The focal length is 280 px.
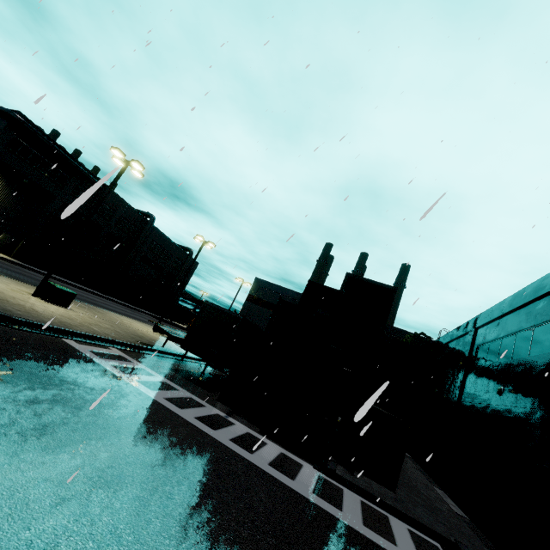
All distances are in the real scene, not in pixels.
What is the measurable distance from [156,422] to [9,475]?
397 cm

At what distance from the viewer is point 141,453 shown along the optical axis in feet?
18.6

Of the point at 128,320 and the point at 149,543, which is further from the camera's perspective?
the point at 128,320

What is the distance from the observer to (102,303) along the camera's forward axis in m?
32.6

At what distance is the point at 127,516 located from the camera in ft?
13.0

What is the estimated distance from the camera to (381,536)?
22.6 ft

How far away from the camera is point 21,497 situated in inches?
137

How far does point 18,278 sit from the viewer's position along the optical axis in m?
21.9

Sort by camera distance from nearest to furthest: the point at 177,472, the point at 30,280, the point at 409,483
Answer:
the point at 177,472 → the point at 409,483 → the point at 30,280

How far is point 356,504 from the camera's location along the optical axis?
8156 millimetres

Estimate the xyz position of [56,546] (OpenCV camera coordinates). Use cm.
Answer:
(-246, 305, 309)

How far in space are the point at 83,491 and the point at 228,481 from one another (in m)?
3.10

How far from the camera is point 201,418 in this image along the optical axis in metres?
9.33

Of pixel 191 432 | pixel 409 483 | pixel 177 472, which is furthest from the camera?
pixel 409 483

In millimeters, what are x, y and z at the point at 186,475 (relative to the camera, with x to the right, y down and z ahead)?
(-1817, 4099, 5617)

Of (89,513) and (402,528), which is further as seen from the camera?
(402,528)

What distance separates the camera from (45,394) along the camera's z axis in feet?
20.4

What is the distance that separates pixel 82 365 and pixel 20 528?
6956mm

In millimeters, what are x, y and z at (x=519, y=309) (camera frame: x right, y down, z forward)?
(12746, 1814, 14336)

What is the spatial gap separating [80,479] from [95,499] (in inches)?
18.4

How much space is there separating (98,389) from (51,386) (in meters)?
1.29

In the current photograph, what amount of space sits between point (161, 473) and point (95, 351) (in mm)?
8224
